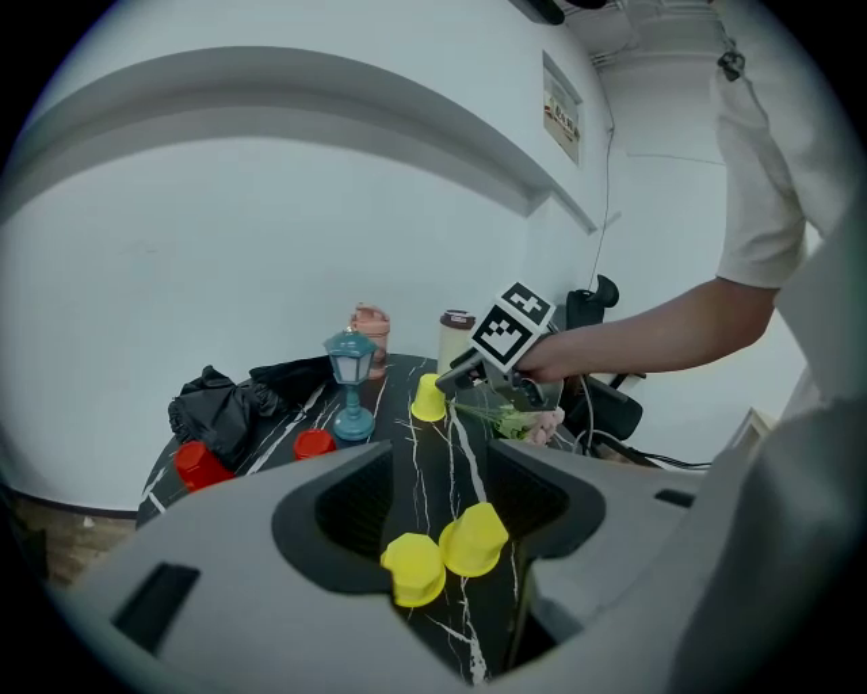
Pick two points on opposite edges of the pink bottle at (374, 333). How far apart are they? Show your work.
Physical size ~ 16.2 cm
Edge pixels: (363, 303), (385, 363)
Size in pixels = sqrt((385 - 363)**2 + (363 - 303)**2) = 64 px
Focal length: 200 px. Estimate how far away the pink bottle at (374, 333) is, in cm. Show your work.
Depth = focal length * physical size / size in pixels = 200 * 16.2 / 64 = 50.6 cm
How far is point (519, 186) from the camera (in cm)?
77.7
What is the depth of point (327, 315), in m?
0.548
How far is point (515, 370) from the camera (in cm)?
24.3
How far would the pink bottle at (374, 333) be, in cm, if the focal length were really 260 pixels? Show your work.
Depth = focal length * physical size / size in pixels = 260 * 16.2 / 64 = 65.8 cm
